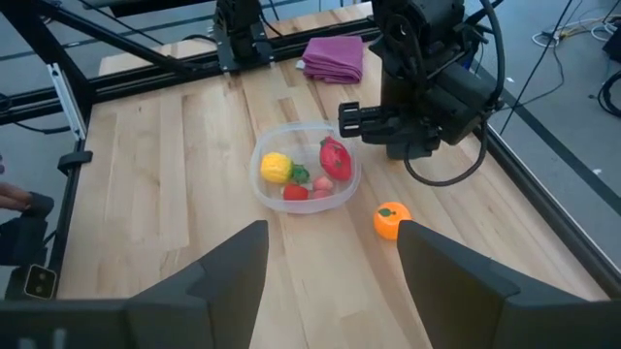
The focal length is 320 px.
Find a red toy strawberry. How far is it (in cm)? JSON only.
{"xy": [335, 159], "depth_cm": 50.8}
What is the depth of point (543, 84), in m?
1.841
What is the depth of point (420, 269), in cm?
8.9
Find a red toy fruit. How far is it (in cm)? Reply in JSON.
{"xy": [296, 193], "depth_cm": 49.9}
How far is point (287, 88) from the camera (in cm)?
68.7
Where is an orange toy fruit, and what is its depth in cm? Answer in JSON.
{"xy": [391, 212], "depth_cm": 44.5}
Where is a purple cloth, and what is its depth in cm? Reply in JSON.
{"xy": [333, 53], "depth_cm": 68.7}
